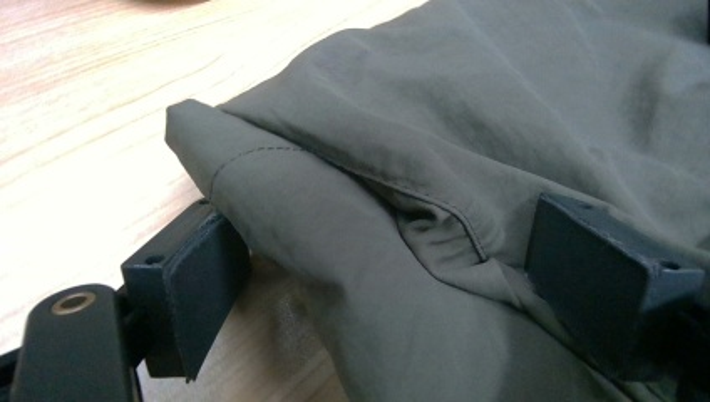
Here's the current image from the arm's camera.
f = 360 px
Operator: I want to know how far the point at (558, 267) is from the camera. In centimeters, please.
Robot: 8.2 centimeters from the camera.
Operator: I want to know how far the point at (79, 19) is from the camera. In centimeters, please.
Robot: 14.3 centimeters from the camera.
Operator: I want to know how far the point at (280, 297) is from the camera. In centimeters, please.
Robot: 8.8 centimeters from the camera.
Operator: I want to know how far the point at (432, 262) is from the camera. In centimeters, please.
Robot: 8.7 centimeters from the camera.
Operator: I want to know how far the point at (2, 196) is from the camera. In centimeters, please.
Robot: 10.6 centimeters from the camera.
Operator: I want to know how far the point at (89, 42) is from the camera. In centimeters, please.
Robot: 13.7 centimeters from the camera.
